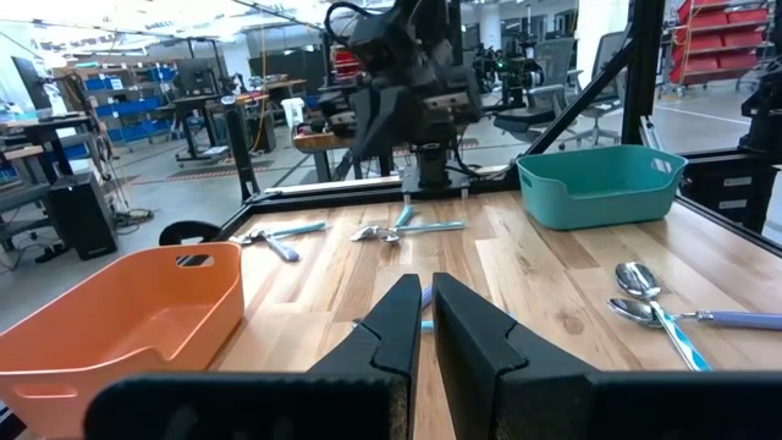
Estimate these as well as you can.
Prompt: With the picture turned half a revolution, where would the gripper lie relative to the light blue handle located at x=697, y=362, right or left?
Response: Right.

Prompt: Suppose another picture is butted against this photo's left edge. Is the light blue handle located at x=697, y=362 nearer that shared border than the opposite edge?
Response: No.

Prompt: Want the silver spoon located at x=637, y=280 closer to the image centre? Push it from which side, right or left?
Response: Right.

